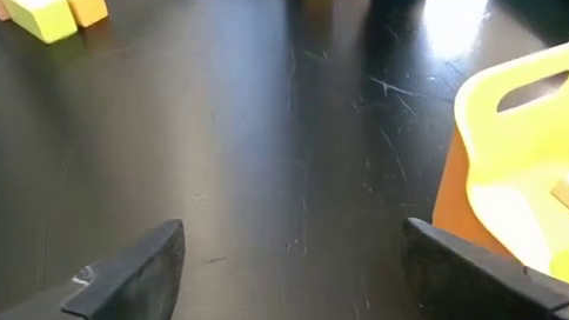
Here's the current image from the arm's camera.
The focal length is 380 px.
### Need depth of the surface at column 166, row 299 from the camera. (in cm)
~8.7 centimeters

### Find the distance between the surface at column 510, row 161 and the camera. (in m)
~0.212 meters

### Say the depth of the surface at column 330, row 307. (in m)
~0.173 meters

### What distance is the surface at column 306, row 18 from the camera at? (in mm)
~363 millimeters

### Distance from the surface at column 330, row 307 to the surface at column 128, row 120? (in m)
~0.179 meters

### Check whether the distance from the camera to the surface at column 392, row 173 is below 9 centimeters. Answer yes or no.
No

